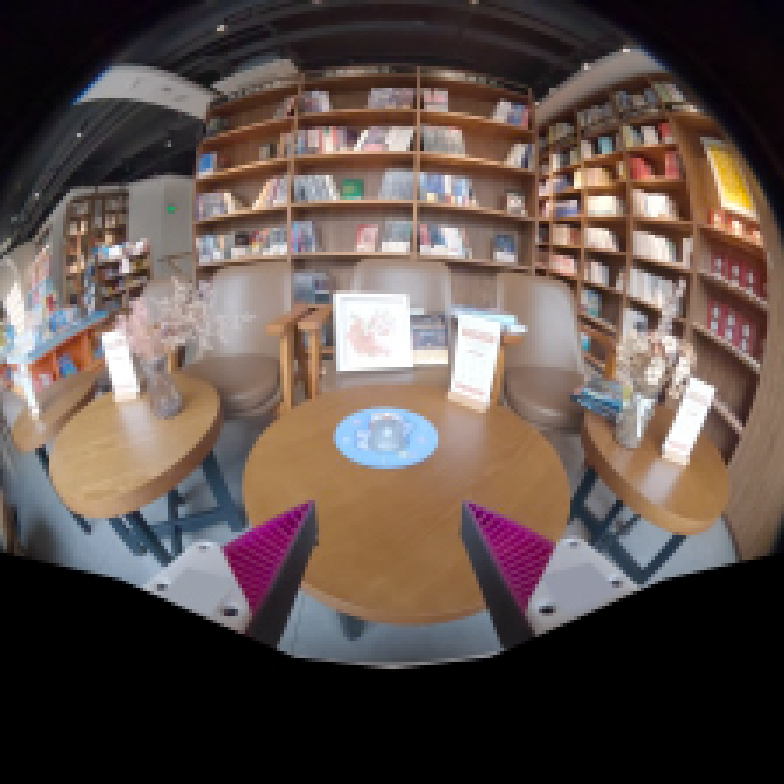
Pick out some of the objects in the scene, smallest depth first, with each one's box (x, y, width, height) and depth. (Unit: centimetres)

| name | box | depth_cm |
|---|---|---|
| round wooden side table | [242, 385, 328, 252] | 38.3 |
| glass vase | [616, 392, 42, 56] | 53.5 |
| glass vase | [140, 357, 42, 63] | 57.7 |
| round blue mat | [332, 406, 106, 63] | 59.1 |
| white sign stand | [448, 315, 56, 98] | 67.3 |
| brown leather chair | [182, 262, 126, 154] | 112.5 |
| white framed picture | [332, 290, 81, 81] | 112.6 |
| book | [410, 315, 38, 49] | 119.6 |
| brown leather chair | [497, 273, 119, 157] | 123.3 |
| brown leather chair | [298, 259, 154, 137] | 124.8 |
| book | [340, 178, 24, 22] | 185.9 |
| book | [494, 234, 24, 28] | 196.4 |
| book | [354, 224, 24, 28] | 208.9 |

